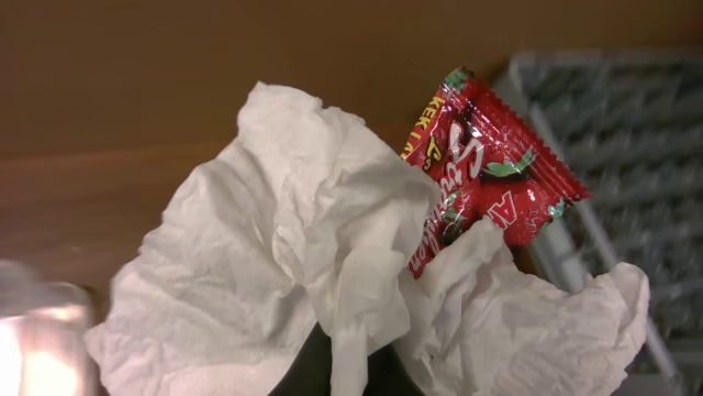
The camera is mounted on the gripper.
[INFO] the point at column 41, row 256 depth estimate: 12 in
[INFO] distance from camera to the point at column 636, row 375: 11 in
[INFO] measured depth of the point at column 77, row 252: 13 in
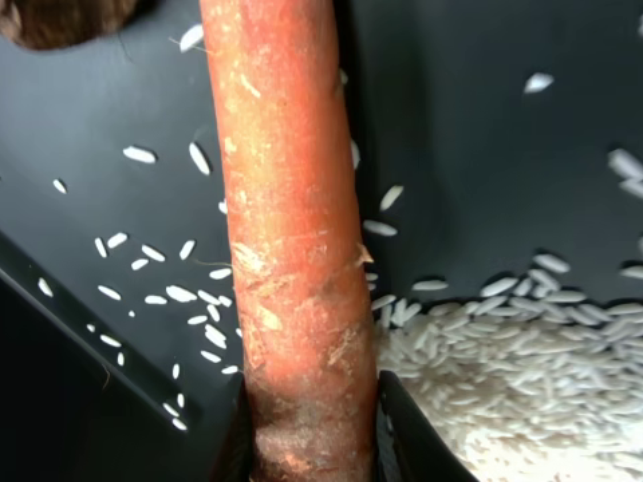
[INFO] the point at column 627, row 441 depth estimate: 4 in
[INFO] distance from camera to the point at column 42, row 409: 5 in
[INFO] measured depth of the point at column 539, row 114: 3 in
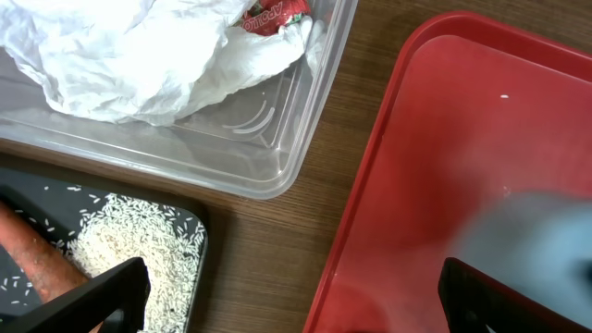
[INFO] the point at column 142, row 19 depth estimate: 8 in
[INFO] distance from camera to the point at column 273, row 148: 10 in
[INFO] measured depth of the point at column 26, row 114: 9 in
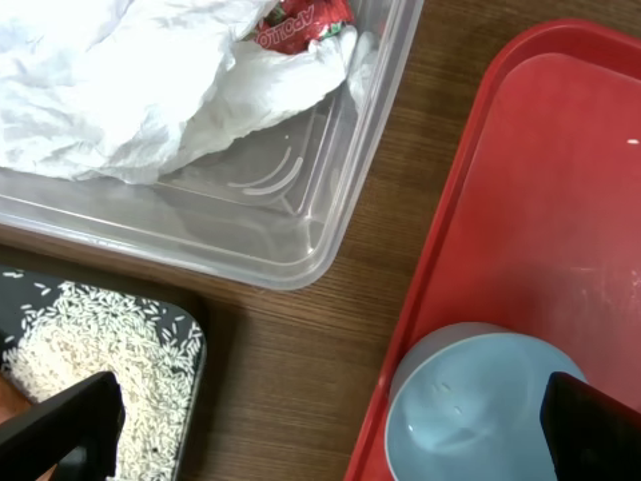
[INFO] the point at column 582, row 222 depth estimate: 10 in
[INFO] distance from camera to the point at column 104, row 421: 4 in
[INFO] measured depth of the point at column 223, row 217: 10 in
